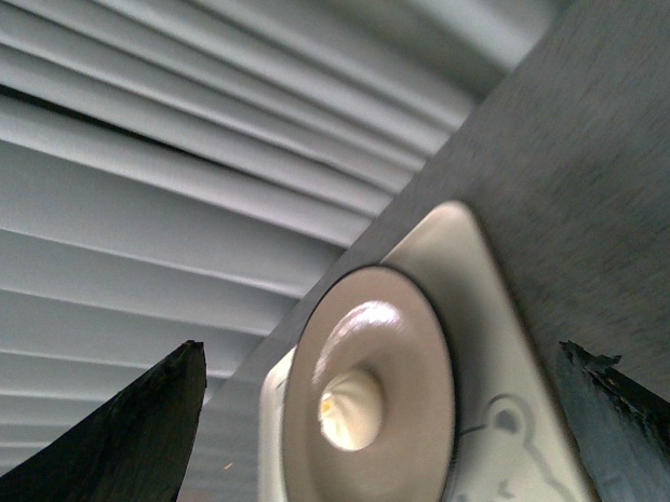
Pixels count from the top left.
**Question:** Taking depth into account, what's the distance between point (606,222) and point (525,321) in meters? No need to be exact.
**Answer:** 0.07

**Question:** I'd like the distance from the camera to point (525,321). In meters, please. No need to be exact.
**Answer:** 0.26

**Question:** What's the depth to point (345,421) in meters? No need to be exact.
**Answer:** 0.30

